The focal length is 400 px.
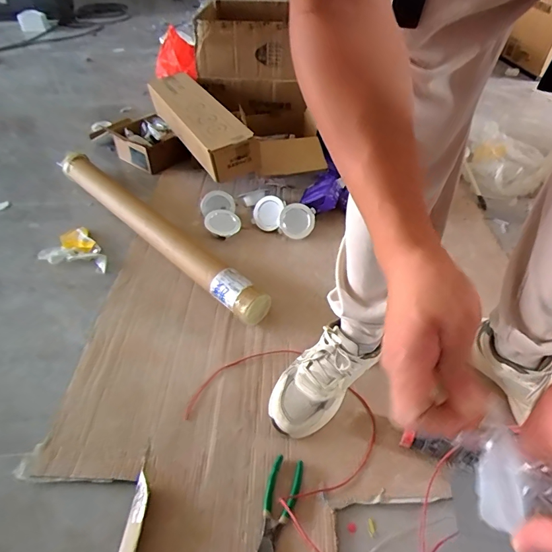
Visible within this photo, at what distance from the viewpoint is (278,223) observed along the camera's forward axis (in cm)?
102.9

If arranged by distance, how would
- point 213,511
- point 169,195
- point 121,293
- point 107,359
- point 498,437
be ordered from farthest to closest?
point 169,195 > point 121,293 > point 107,359 > point 213,511 > point 498,437

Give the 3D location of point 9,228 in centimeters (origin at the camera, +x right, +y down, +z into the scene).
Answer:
(-68.7, -12.3, 102.9)

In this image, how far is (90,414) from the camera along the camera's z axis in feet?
2.26

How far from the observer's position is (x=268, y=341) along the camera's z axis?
0.81m

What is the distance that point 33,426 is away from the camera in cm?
69.1

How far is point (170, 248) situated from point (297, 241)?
31.9 centimetres

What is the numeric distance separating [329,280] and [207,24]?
960 millimetres

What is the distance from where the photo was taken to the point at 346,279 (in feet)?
2.08

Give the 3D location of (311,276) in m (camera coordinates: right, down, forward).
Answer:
(0.083, 0.001, 0.941)

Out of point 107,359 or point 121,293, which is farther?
point 121,293

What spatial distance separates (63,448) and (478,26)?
79.6cm

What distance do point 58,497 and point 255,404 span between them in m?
0.33

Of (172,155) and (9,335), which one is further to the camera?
(172,155)

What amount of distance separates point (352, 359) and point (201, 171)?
2.786ft

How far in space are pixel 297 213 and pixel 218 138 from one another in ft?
0.95

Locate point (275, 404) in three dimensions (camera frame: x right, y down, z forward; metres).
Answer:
(-0.002, 0.217, 0.675)

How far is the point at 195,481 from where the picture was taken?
617 millimetres

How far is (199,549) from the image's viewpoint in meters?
0.56

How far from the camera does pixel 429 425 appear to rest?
10.41 inches

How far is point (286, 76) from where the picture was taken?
52.66 inches

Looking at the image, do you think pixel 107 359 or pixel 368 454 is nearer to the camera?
pixel 368 454

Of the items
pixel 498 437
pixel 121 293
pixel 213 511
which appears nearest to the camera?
pixel 498 437
